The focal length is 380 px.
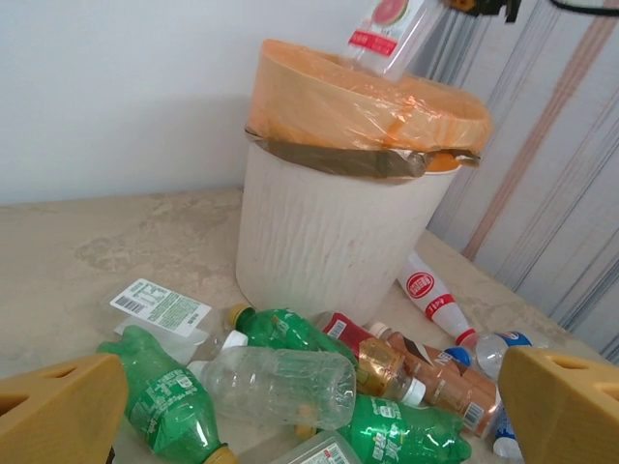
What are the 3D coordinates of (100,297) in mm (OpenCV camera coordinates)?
(-245, 81, 446)

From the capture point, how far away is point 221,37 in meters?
0.611

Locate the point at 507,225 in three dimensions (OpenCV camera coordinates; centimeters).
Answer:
(40.9, -0.8, 76.0)

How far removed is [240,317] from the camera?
436 mm

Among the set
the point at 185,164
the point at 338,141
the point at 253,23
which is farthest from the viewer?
the point at 185,164

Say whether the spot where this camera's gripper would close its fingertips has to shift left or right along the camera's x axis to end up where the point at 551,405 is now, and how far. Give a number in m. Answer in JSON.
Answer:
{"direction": "right", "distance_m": 0.047}

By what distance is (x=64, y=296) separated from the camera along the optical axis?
17.09 inches

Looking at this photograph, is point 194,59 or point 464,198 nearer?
point 194,59

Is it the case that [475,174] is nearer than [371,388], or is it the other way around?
[371,388]

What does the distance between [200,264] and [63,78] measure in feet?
1.064

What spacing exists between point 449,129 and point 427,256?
16.97 inches

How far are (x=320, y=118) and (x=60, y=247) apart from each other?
398 mm

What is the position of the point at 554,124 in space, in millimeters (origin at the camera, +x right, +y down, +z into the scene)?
(450, -190, 673)

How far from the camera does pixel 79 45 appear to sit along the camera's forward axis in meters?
0.513

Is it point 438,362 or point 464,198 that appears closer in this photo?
point 438,362

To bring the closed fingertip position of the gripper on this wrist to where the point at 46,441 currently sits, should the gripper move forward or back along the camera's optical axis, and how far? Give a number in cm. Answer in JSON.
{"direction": "back", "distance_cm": 2.4}

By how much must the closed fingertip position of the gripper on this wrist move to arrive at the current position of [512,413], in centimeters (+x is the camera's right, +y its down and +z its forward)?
(4.8, 0.9, -0.6)

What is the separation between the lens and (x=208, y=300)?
19.21 inches

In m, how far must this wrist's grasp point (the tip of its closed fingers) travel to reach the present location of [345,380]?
0.245

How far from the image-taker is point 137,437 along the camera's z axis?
0.327 m

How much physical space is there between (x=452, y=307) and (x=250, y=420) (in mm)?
340

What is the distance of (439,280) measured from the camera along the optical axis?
1.873 ft

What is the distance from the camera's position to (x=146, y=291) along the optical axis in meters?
0.417

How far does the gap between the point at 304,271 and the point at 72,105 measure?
429 millimetres

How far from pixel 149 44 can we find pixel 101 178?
230mm

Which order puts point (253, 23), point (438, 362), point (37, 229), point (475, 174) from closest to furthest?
point (438, 362)
point (37, 229)
point (253, 23)
point (475, 174)

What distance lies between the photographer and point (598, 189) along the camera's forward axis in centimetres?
63.3
